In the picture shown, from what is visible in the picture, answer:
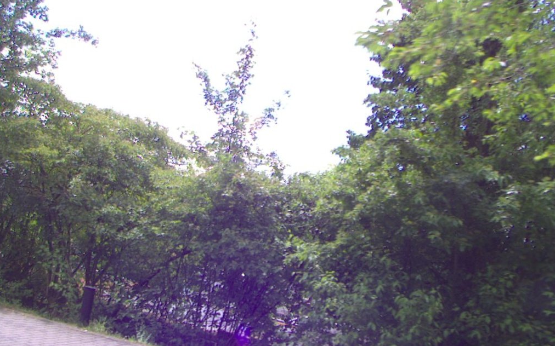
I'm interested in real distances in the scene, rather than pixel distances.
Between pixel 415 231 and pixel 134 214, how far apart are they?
493 centimetres

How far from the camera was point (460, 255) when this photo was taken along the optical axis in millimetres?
7147

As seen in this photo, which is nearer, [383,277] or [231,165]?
[383,277]

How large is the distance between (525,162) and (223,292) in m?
5.26

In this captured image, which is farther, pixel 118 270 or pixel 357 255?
pixel 118 270

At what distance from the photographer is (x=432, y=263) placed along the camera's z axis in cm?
776

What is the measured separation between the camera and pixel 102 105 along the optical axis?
399 inches

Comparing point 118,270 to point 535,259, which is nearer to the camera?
point 535,259

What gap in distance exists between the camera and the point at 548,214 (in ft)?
19.7

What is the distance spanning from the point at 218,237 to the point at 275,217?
0.90 m

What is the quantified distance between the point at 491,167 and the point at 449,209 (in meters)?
0.71

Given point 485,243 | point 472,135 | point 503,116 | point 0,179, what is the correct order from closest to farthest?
point 503,116, point 485,243, point 472,135, point 0,179

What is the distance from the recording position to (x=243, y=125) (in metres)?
10.2

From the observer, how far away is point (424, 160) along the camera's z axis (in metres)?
6.32

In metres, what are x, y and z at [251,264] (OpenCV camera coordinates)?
(-0.36, 1.22, 7.44)

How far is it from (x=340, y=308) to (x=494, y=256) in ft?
8.61

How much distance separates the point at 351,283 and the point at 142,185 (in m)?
5.93

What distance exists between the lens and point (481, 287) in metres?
7.62

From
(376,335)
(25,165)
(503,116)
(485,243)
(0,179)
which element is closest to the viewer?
(503,116)

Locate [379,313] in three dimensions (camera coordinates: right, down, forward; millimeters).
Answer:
(1141, 1533, 6104)

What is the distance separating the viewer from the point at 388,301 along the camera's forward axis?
259 inches

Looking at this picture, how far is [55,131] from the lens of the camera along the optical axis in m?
9.94

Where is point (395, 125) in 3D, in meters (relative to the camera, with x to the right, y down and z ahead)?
(1.26, -0.48, 6.14)
